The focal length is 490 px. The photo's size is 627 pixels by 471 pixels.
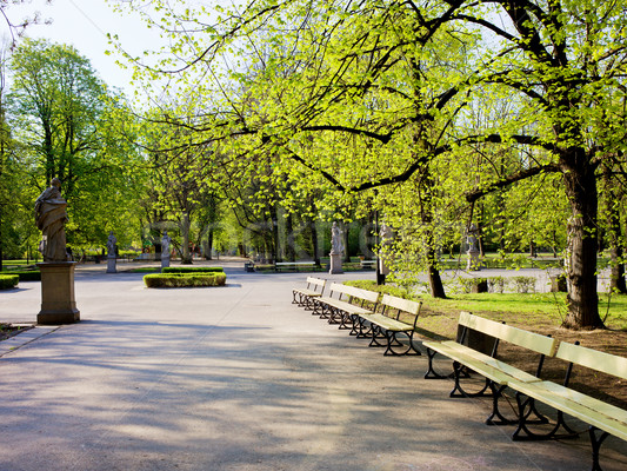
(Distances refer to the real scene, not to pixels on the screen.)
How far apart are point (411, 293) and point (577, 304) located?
3.66m

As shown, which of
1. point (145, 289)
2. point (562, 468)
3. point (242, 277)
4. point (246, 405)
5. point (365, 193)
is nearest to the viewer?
point (562, 468)

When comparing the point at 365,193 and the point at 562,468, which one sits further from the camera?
the point at 365,193

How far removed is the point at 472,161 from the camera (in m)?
11.0

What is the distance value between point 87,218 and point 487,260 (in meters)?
31.1

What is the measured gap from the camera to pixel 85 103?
3353 cm

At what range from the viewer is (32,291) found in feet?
63.0

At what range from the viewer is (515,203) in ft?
32.6

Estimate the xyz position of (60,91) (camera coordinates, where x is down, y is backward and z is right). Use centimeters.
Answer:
(-973, -3260, -1707)

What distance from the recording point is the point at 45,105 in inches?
1275

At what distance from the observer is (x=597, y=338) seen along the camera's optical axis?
778 cm

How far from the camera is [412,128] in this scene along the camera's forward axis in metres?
9.28

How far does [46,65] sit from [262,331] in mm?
31430

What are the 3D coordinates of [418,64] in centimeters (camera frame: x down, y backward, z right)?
(-355, -1017, 217)

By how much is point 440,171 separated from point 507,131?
11.4 ft

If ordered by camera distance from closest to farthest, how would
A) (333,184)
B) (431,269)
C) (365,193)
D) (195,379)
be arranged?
1. (195,379)
2. (333,184)
3. (365,193)
4. (431,269)

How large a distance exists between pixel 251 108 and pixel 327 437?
7.34 m

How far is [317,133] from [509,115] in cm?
454

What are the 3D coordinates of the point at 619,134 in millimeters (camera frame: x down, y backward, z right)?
(-1239, -6073, 3765)

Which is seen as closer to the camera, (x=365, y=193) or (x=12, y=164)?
(x=365, y=193)

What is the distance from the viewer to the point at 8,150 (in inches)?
1130

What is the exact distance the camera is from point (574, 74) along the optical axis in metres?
6.19

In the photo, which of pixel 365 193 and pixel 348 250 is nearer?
pixel 365 193
